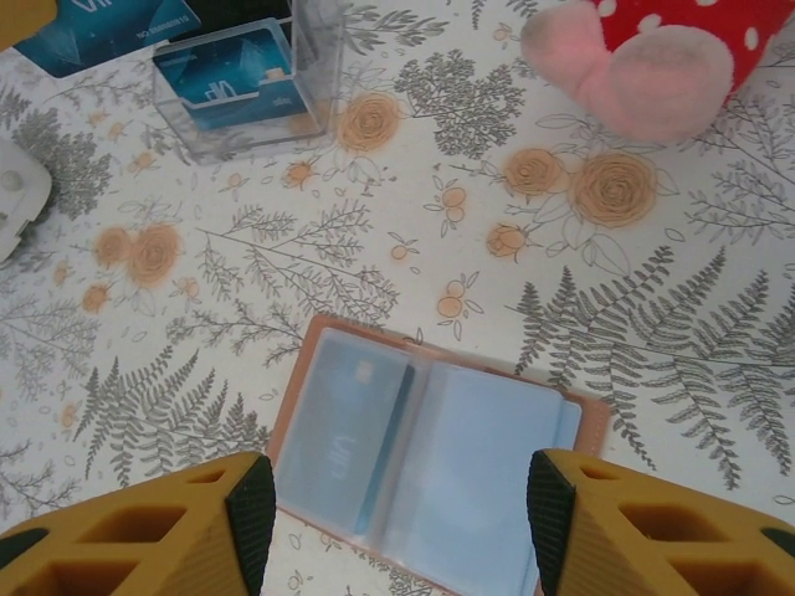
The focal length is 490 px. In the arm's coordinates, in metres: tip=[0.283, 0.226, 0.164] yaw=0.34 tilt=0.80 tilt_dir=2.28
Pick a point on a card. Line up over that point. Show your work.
Card: at (92, 31)
Where the gripper would land: (511, 451)
Gap right in the picture ≈ -0.160 m
Gap up in the picture ≈ 0.186 m
Picture right, in the arm's axes = (cos(yaw), sin(yaw)) = (cos(0.34), sin(0.34)) = (0.943, 0.333)
Picture up, in the arm's axes = (-sin(yaw), cos(yaw)) = (-0.333, 0.943)
Move = gap right * picture right + gap up * picture up = -0.160 * (0.943, 0.333) + 0.186 * (-0.333, 0.943) = (-0.213, 0.122) m
New position = tip + move = (0.283, 0.226) + (-0.213, 0.122) = (0.070, 0.348) m
Distance to move = sqrt((-0.213)^2 + 0.122^2) = 0.245 m
Lined up already (within 0.02 m)? 0.245 >= 0.02, so no
